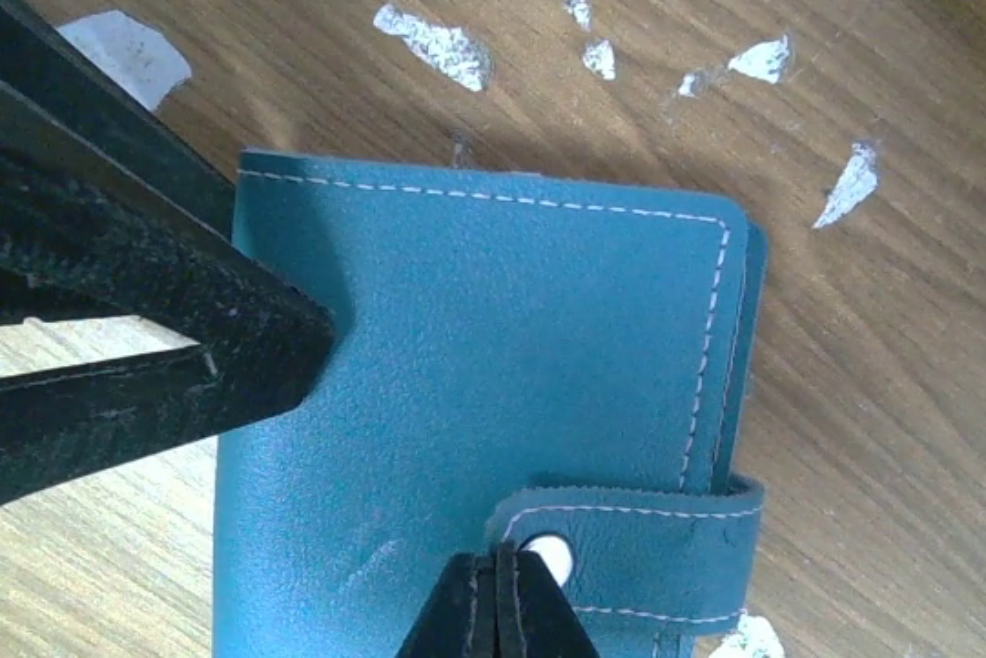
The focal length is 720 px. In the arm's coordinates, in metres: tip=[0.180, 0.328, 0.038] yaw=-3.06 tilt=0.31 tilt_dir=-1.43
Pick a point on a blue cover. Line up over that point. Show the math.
Blue cover: at (536, 370)
Where the gripper would land: (499, 513)
Offset right in the image ≈ 0.005 m
Offset up in the image ≈ 0.029 m
Image right, in the arm's axes = (cos(yaw), sin(yaw)) = (cos(-3.06), sin(-3.06)) = (-0.997, -0.082)
Image up, in the arm's axes = (-sin(yaw), cos(yaw)) = (0.082, -0.997)
Move = offset right * image right + offset up * image up = 0.005 * (-0.997, -0.082) + 0.029 * (0.082, -0.997) = (-0.003, -0.029) m
New position = tip + move = (0.180, 0.328) + (-0.003, -0.029) = (0.177, 0.299) m
Distance to move = sqrt((-0.003)^2 + (-0.029)^2) = 0.029 m
Lined up before moving (within 0.02 m)? 0.029 >= 0.02, so no
